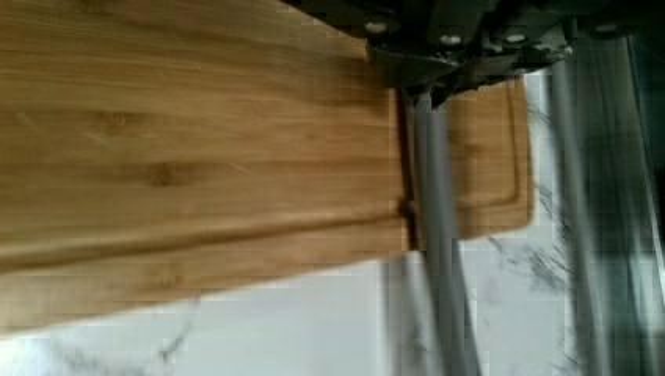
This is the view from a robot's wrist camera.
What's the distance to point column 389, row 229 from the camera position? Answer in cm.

20.1 centimeters.

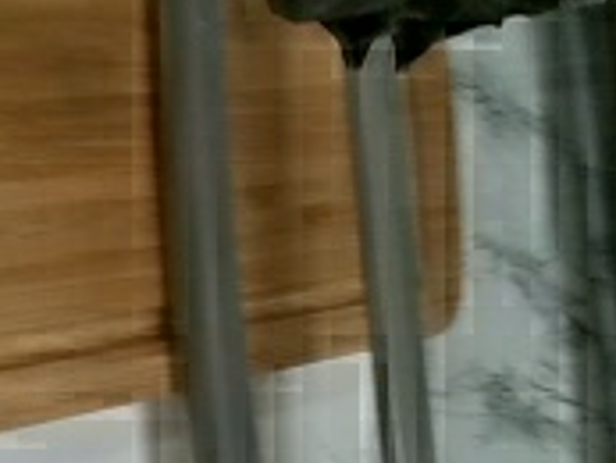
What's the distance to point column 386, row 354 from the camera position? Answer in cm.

25.7 centimeters.

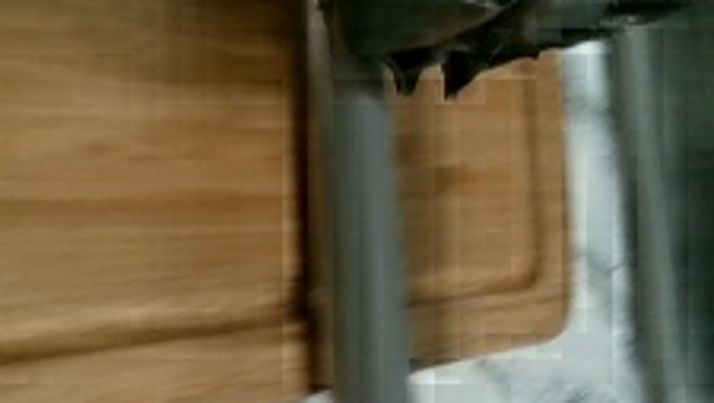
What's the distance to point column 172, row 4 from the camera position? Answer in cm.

18.5 centimeters.

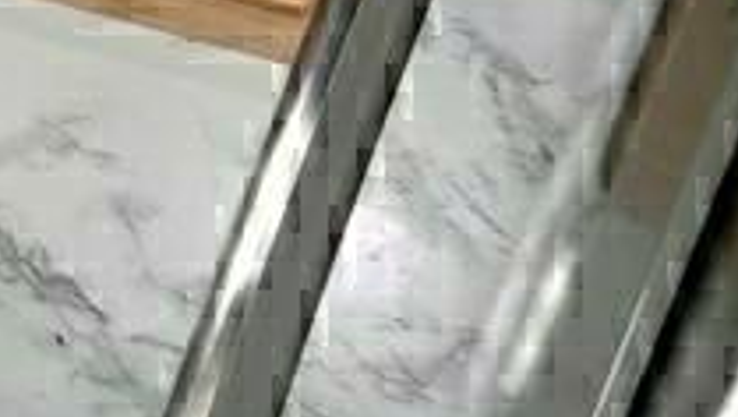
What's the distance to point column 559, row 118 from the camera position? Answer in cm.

36.3 centimeters.

